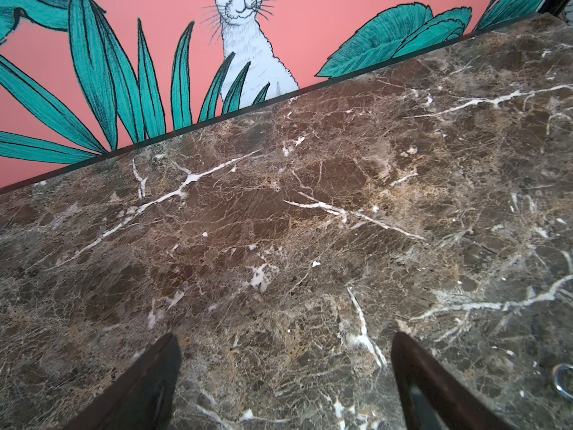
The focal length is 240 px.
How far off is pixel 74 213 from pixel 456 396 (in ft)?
1.342

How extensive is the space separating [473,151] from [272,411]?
384 millimetres

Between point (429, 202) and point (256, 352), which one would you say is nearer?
point (256, 352)

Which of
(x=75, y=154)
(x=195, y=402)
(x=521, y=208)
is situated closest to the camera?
(x=195, y=402)

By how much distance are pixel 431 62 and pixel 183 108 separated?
438 mm

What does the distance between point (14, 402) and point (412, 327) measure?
1.246 ft

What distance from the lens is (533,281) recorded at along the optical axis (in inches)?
10.14

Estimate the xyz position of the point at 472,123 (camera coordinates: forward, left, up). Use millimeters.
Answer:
(359, -276, 127)

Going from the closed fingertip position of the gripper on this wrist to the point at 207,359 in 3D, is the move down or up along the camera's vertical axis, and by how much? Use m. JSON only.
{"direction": "down", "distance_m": 0.082}

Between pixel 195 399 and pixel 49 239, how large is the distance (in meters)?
0.259

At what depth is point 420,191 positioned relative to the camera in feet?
1.018

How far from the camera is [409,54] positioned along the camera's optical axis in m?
0.460

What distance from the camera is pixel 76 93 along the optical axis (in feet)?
1.005

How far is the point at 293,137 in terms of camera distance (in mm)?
358

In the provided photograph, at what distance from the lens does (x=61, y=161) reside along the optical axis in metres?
0.366

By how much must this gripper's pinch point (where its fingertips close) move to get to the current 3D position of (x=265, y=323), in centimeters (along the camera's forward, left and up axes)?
(15.2, 1.9, -5.5)

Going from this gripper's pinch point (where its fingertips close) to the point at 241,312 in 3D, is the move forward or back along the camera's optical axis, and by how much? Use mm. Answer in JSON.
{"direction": "forward", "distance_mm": 157}

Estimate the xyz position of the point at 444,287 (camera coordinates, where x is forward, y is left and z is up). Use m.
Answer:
(0.257, -0.165, -0.071)

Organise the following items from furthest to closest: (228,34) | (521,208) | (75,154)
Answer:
(75,154) > (228,34) > (521,208)

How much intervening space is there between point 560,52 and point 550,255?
1.307 ft

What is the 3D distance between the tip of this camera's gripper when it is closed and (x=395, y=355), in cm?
4.4

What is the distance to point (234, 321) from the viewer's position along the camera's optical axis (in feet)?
0.817

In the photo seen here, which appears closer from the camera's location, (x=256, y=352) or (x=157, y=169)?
(x=256, y=352)

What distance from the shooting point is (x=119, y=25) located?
274 millimetres

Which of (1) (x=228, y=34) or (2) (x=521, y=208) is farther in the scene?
(1) (x=228, y=34)

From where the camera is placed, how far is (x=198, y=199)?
315 mm

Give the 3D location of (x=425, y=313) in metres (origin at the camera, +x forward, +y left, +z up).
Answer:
(0.247, -0.139, -0.092)
